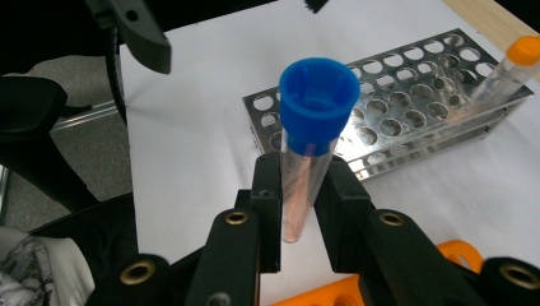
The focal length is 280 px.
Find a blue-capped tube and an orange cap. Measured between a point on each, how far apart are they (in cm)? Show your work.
Blue-capped tube: pixel (320, 86), depth ≈ 5.2 cm
Orange cap: pixel (524, 50), depth ≈ 20.0 cm
Gap in the image plane ≈ 18.6 cm
Depth gap = 20.0 - 5.2 = 14.8 cm
Distance = √(gap in the image plane² + depth gap²) = √(18.6² + 14.8²) = 23.8 cm
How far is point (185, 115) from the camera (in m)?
0.363
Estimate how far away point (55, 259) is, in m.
0.366
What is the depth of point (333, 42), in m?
0.405
